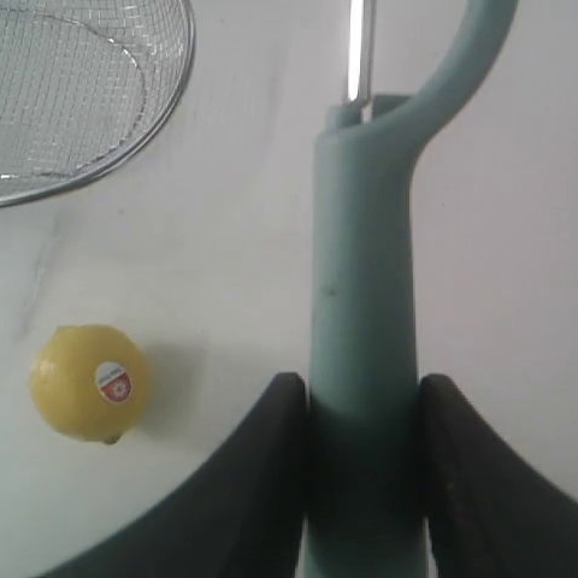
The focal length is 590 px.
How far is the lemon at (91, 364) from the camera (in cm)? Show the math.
Physical size: about 6.1 cm
Endpoints: (81, 440), (97, 324)
Apparent size = sqrt((97 - 81)^2 + (440 - 324)^2) = 117 px
Distance from the camera = focal length * physical size / apparent size = 590 * 6.1 / 117 = 30.8 cm
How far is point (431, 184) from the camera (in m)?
0.39
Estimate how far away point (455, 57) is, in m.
0.10
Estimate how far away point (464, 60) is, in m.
0.10
